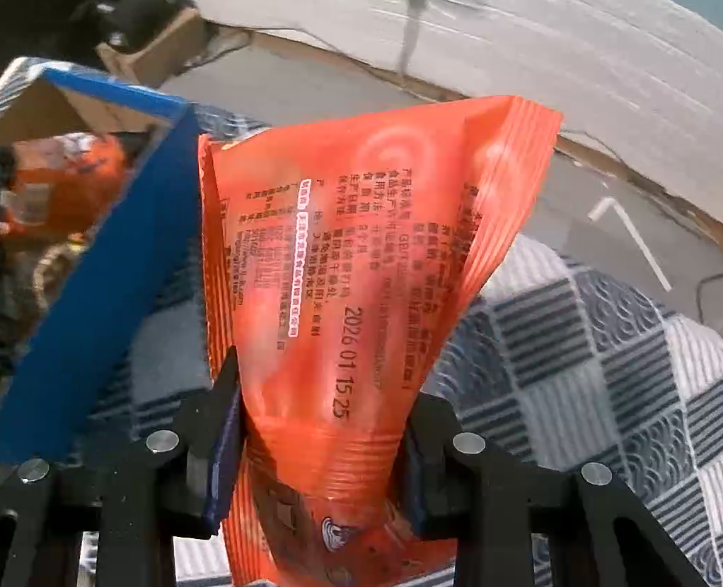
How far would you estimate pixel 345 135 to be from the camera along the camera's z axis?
0.322 feet

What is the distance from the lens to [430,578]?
0.277 m

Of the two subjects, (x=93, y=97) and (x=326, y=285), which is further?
(x=93, y=97)

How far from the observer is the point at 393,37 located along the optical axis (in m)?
0.764

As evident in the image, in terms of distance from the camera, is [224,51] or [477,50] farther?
[224,51]

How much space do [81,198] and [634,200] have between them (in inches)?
36.79

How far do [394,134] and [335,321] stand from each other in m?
0.044

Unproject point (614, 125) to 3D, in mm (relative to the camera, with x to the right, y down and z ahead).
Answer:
(492, -302, 687)

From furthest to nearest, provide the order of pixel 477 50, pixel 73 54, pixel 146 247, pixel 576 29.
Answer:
pixel 73 54 > pixel 477 50 > pixel 576 29 > pixel 146 247

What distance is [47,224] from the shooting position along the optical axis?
24.4cm

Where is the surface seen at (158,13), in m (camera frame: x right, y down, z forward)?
(-0.476, -0.668, 0.802)

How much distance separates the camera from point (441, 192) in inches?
3.42

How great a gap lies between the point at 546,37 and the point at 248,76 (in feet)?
2.196

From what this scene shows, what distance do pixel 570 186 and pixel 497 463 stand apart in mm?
850

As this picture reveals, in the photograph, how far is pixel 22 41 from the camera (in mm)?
627

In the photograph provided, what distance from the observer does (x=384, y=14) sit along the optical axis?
720 millimetres

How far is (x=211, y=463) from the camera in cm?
7.3

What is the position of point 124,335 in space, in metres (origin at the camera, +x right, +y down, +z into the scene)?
(-0.192, 0.038, 0.319)

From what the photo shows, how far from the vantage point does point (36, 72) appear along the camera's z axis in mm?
441

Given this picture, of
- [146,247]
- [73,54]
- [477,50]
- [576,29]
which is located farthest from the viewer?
[73,54]

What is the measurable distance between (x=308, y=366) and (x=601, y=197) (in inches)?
34.39

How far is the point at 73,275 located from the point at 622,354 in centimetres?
40.8

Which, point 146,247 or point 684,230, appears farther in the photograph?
point 684,230
